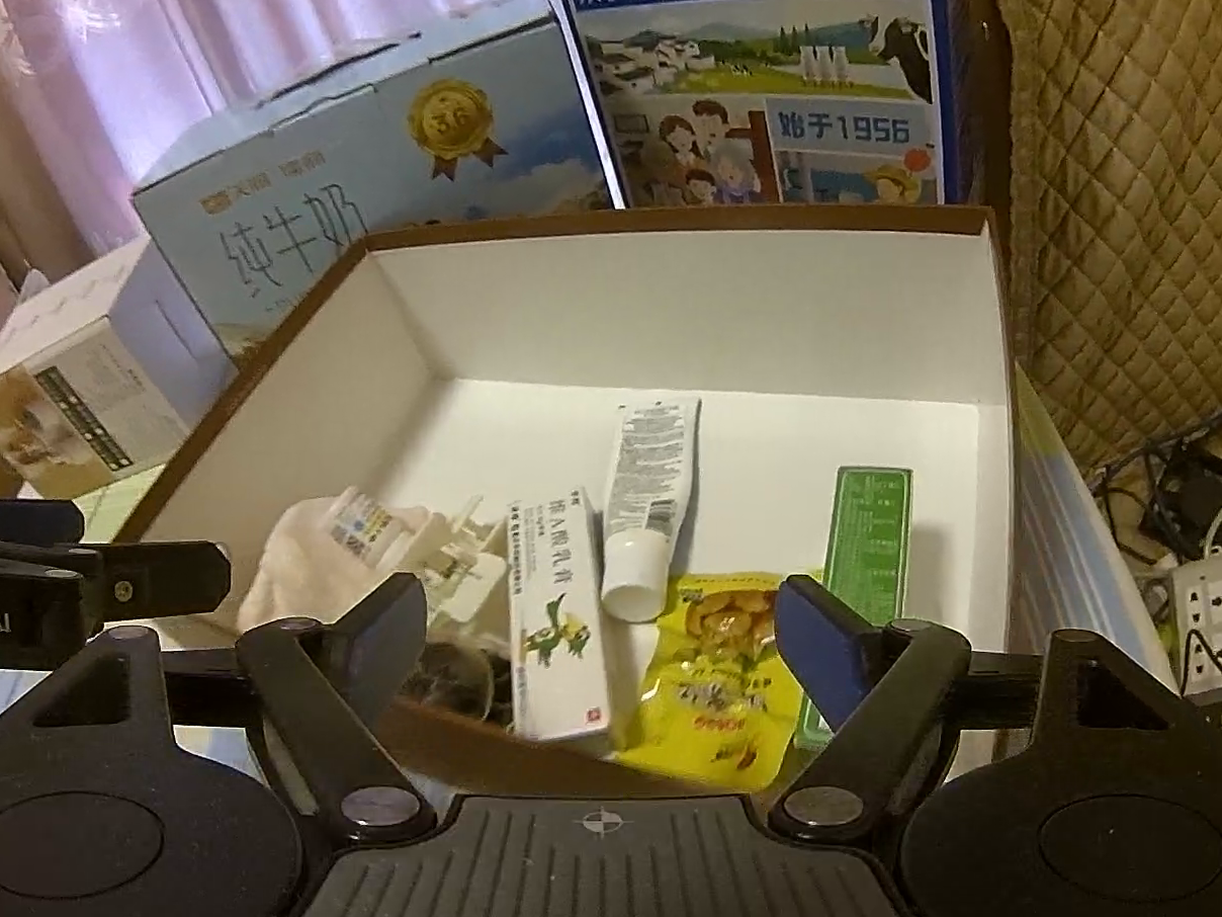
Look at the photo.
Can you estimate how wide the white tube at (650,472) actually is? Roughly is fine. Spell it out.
four centimetres
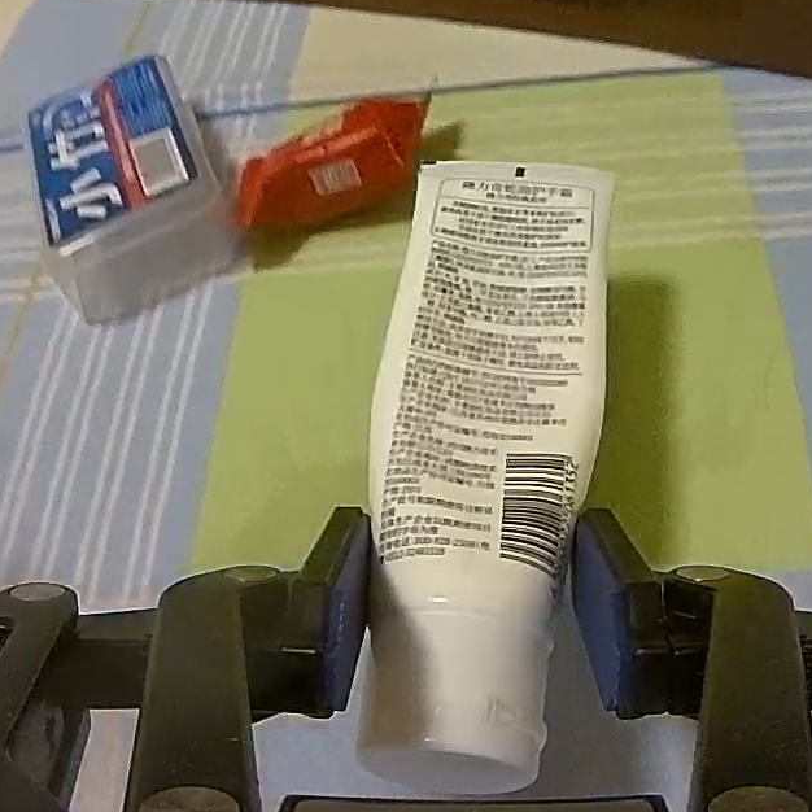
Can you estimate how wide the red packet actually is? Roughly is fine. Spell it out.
three centimetres
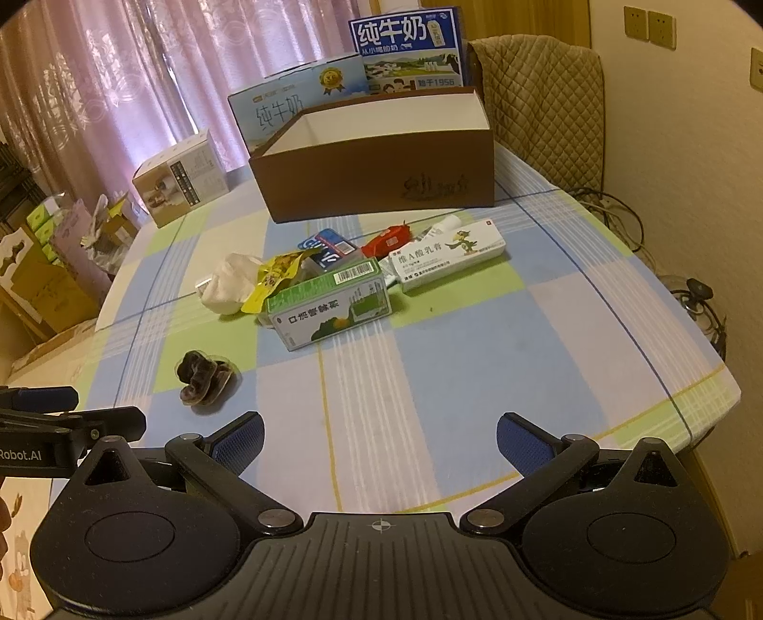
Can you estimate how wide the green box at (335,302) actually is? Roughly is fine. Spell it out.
six centimetres
